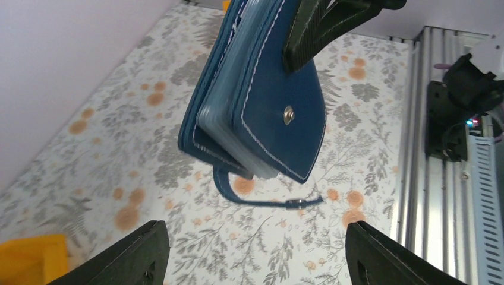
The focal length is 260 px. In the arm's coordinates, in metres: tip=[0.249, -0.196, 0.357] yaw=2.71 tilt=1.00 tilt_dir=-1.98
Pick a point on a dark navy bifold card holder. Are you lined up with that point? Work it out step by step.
Dark navy bifold card holder: at (267, 115)
Where the gripper would land if it went straight down: below the picture
Offset right in the picture ~ 0.005 m
Offset up in the picture ~ 0.044 m
Picture right, in the arm's axes = (cos(yaw), sin(yaw)) = (cos(2.71), sin(2.71)) = (-0.908, 0.418)
Picture up, in the arm's axes = (-sin(yaw), cos(yaw)) = (-0.418, -0.908)
Move = offset right * picture right + offset up * picture up = 0.005 * (-0.908, 0.418) + 0.044 * (-0.418, -0.908) = (-0.023, -0.038) m
New position = tip + move = (0.249, -0.196) + (-0.023, -0.038) = (0.226, -0.234) m
Distance to move = sqrt((-0.023)**2 + (-0.038)**2) = 0.044 m
Lined up (within 0.02 m)? 0.044 >= 0.02, so no
